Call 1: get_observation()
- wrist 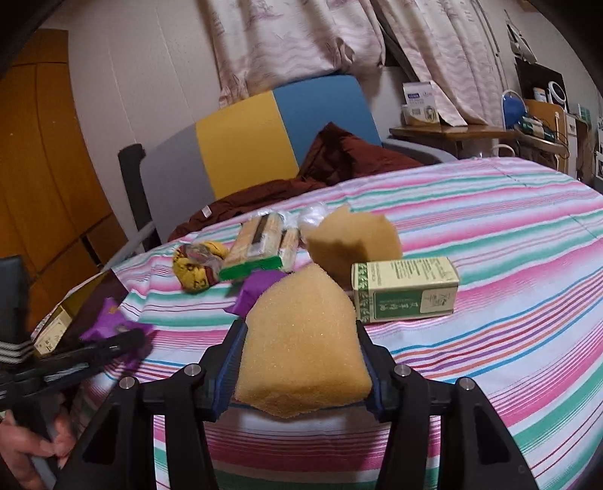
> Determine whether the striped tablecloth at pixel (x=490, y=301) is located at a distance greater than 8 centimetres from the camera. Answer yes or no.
yes
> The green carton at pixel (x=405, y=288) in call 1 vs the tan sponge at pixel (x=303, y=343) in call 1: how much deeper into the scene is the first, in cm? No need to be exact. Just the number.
5
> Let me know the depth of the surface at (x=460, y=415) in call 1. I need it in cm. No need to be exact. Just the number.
5
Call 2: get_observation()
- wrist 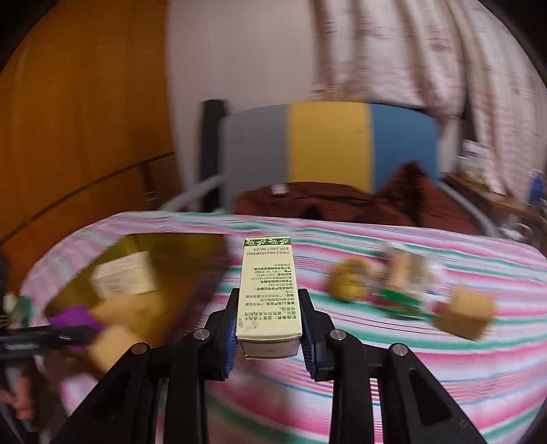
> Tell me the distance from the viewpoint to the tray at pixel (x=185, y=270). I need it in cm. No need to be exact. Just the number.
35
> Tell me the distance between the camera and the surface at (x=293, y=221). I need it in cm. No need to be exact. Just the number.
48
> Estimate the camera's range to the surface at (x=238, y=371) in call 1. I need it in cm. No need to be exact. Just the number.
9
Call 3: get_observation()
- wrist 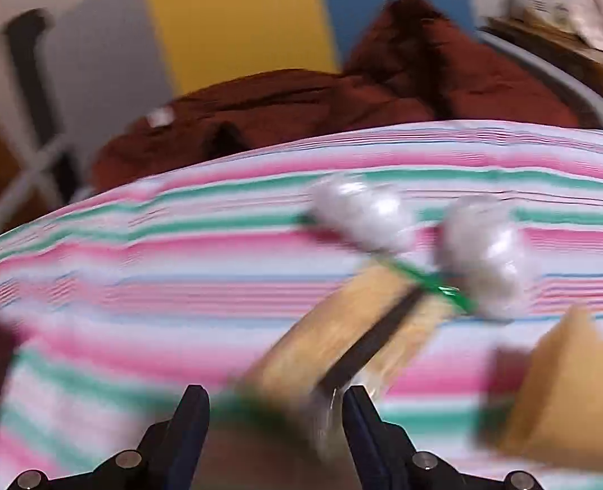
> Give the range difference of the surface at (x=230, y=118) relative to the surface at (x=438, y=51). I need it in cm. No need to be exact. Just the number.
13
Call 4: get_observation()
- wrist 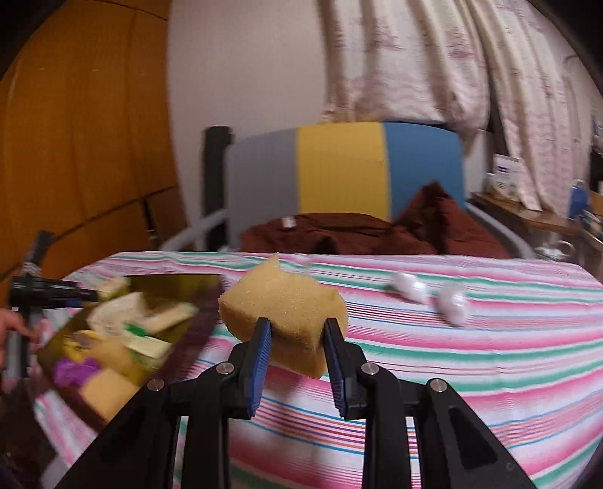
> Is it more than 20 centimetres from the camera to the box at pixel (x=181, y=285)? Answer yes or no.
yes
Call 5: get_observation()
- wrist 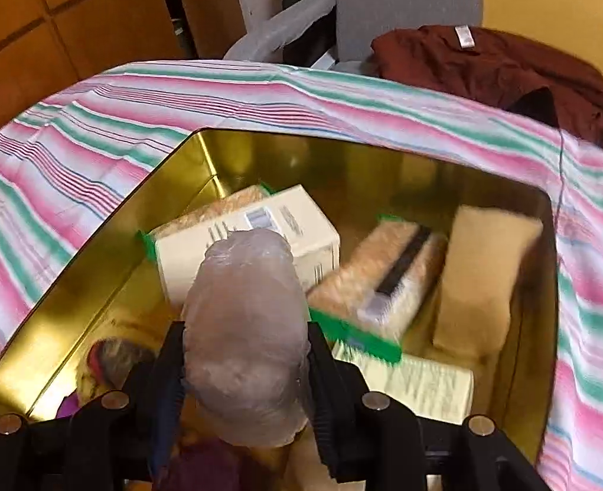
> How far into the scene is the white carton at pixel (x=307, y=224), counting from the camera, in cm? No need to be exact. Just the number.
20
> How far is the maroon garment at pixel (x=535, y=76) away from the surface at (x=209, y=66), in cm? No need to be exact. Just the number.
61
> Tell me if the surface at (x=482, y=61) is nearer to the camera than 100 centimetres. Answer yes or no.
yes
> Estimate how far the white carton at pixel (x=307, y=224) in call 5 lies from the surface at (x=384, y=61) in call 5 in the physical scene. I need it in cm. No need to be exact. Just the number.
63
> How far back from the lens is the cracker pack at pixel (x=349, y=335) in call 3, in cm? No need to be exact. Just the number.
14
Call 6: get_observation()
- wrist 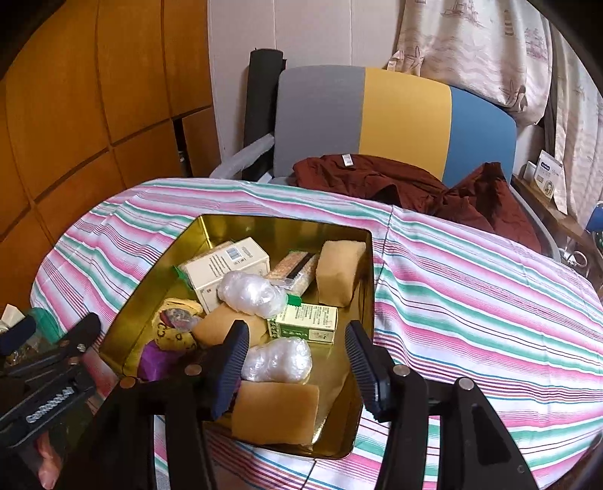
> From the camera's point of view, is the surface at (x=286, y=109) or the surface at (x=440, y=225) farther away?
surface at (x=286, y=109)
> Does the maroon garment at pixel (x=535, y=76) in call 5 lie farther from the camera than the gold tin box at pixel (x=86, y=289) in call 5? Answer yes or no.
yes
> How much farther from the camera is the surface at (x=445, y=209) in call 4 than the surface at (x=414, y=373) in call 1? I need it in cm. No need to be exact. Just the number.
57
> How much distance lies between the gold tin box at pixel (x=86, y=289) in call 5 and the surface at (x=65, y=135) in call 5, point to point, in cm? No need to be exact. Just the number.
34
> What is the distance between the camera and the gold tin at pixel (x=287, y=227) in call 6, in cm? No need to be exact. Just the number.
34
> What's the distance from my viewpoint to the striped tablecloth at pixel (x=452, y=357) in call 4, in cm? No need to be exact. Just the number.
21
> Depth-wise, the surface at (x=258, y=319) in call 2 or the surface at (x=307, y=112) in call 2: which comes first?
surface at (x=258, y=319) in call 2
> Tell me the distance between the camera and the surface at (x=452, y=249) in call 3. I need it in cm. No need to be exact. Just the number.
16
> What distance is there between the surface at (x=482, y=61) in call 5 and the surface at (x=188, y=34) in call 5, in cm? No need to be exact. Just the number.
88
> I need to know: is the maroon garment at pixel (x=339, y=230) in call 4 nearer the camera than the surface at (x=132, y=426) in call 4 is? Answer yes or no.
no
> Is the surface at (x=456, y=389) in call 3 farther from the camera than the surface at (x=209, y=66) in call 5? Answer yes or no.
no
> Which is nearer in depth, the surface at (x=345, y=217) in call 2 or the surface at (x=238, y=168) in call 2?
surface at (x=345, y=217) in call 2
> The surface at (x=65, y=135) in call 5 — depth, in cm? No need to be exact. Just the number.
43
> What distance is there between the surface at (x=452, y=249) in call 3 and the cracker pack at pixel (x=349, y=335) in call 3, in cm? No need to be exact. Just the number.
7
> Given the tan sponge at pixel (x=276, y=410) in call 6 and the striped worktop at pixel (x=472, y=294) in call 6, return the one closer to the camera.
tan sponge
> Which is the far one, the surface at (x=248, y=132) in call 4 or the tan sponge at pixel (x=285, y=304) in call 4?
surface at (x=248, y=132) in call 4
